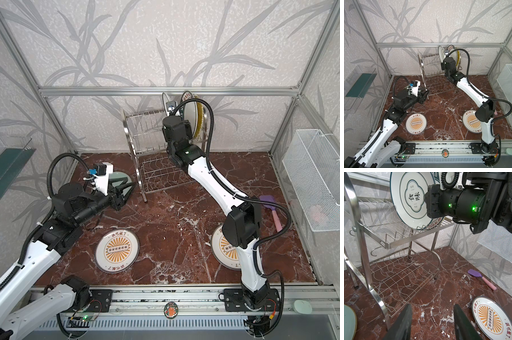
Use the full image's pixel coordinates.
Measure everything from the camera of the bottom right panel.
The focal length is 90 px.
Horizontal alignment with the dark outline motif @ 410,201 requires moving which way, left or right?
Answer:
left
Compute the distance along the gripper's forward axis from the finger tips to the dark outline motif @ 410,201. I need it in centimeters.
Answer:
33.8cm
